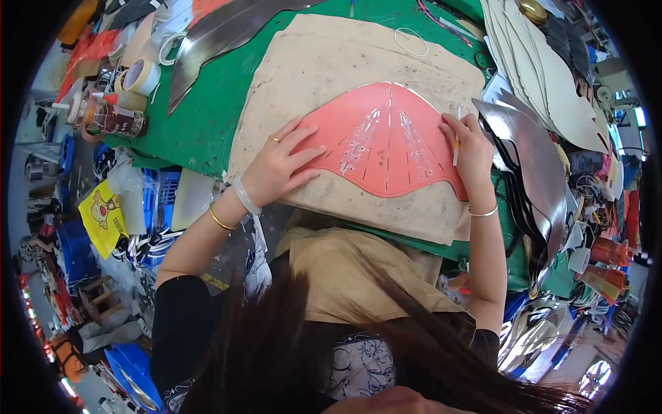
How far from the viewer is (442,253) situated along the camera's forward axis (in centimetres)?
34.6

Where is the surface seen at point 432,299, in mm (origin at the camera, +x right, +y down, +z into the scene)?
(100, 91, 182)

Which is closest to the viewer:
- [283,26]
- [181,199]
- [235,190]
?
[235,190]

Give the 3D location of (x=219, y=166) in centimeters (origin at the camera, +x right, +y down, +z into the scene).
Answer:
(-20.5, -7.7, 34.1)

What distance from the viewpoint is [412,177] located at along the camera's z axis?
1.021 feet

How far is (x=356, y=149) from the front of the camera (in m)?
0.310

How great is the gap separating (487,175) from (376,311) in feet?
0.865

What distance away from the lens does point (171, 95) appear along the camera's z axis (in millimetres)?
318

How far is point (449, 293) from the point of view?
524 mm

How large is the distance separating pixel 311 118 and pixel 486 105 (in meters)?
0.326

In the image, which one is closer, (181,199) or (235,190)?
(235,190)

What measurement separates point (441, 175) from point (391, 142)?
0.099m

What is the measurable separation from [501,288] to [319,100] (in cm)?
43.1

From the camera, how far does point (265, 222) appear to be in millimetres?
1038

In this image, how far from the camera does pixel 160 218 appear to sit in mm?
709

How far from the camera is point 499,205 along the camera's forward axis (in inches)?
13.29

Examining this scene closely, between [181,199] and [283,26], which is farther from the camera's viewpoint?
[181,199]

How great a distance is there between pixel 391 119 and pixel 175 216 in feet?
3.085

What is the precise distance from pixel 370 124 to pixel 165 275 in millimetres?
394

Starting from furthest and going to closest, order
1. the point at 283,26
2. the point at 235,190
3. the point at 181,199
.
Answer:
1. the point at 181,199
2. the point at 283,26
3. the point at 235,190

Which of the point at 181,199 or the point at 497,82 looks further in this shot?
the point at 181,199

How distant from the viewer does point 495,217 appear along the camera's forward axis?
266mm

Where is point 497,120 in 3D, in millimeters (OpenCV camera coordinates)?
(310, -165, 282)
